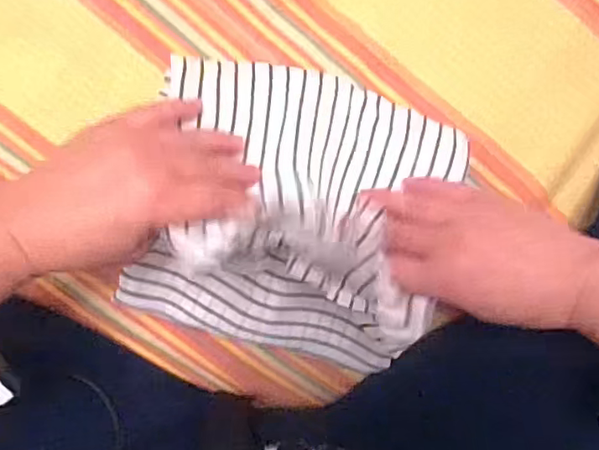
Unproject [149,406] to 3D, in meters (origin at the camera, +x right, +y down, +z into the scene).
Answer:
(-0.121, 0.147, 0.462)

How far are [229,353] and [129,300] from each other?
0.096m

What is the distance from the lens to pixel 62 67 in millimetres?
431

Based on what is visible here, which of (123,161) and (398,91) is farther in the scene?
(398,91)

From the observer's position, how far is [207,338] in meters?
0.478

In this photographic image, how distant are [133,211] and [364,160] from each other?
174 mm

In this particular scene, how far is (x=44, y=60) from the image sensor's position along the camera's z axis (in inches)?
16.95

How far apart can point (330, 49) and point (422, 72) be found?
7.3cm

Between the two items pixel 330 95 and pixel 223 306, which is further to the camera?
pixel 223 306

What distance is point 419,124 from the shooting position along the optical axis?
1.337ft

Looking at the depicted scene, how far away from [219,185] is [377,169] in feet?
0.414

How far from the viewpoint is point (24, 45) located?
42.9cm

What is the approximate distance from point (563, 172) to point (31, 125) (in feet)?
1.364

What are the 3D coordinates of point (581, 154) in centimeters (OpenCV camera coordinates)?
(22.5, -5.6, 45.4)

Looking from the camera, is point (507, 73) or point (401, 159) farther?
point (507, 73)

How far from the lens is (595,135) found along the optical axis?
1.480 feet

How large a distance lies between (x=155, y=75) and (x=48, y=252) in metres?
0.195

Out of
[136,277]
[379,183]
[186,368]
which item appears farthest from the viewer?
[186,368]

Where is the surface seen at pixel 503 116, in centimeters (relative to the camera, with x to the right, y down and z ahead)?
(16.1, -8.6, 45.0)

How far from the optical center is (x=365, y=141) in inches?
15.68

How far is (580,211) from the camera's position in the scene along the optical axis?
454mm

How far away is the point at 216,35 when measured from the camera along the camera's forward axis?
1.414ft

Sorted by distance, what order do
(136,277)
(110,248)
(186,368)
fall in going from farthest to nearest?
(186,368)
(136,277)
(110,248)
